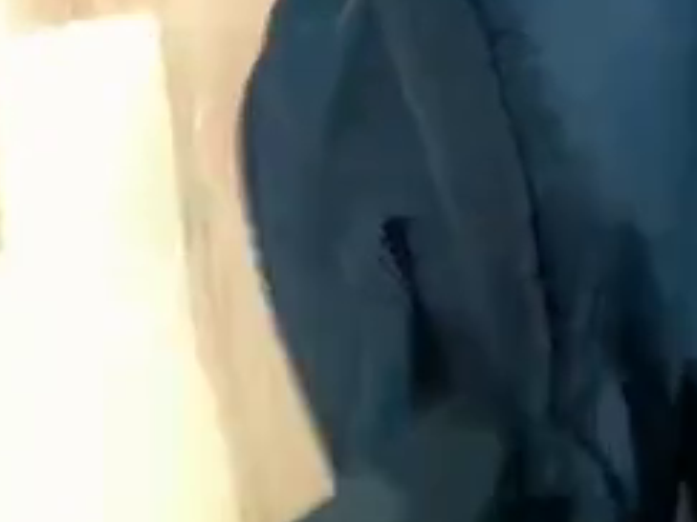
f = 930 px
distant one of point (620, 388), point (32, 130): point (32, 130)
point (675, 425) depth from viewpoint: 9.3cm
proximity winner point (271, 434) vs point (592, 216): point (592, 216)
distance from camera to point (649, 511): 8.9cm
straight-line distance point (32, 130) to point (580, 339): 16.9cm
